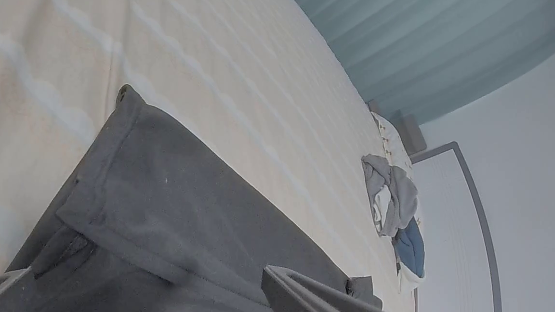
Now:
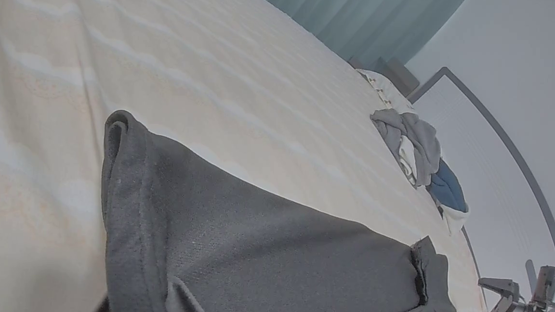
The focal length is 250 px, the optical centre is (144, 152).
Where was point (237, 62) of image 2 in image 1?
[248, 67]
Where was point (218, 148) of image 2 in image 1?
[202, 126]
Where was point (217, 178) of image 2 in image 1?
[191, 145]
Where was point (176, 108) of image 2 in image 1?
[180, 87]
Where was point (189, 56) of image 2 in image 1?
[207, 49]
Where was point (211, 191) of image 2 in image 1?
[183, 151]
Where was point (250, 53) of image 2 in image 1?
[265, 62]
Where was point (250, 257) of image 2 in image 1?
[196, 206]
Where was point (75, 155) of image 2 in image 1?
[98, 96]
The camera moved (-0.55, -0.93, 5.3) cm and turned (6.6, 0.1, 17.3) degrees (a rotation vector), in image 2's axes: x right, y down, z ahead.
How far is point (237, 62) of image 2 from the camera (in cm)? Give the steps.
Match in image 1: (248, 67)
Lens distortion: too large to triangulate
Depth ≈ 29.2 cm
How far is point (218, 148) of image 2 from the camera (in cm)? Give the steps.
Match in image 1: (202, 126)
Lens distortion: small
Without the rotation = (202, 126) rotated by (-6.6, -0.1, -17.3) degrees = (195, 139)
Shift in x = 195 − 218 = -23 px
Pixels from centre = 195 − 144 = 51 px
Depth = (focal length × move right − pixels from centre × move ahead) ÷ shift = (250 × (-0.55) − 51 × 5.3) ÷ (-23) = (-137.5 − 270.3) ÷ (-23) = -407.8 ÷ (-23) = 17.7 cm
